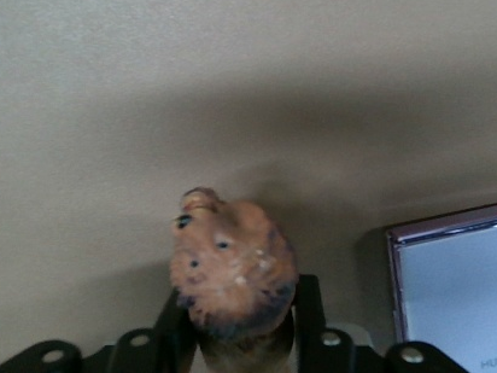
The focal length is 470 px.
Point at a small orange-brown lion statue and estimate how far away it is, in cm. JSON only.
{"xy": [233, 269], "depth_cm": 12.2}
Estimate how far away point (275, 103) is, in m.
0.17
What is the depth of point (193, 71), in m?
0.17
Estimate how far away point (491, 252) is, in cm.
17.6
